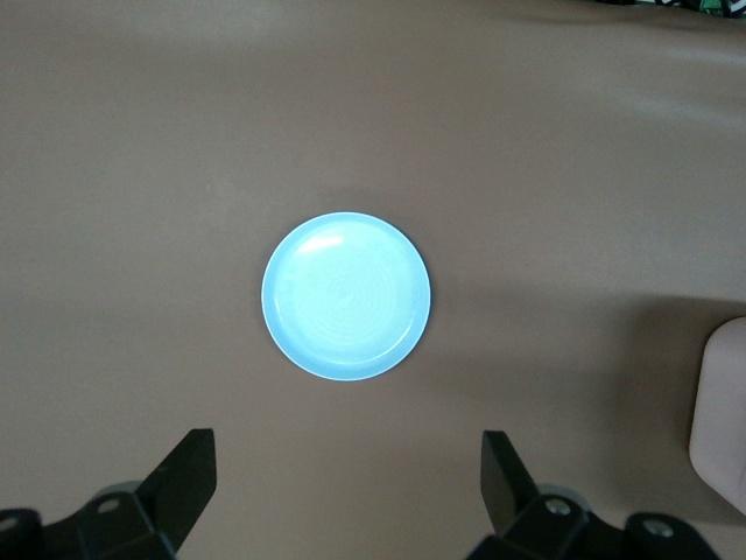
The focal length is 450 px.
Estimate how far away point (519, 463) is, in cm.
12.8
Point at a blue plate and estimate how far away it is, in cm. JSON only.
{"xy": [346, 295], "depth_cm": 51.0}
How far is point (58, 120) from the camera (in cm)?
51.1
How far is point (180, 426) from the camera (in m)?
0.529
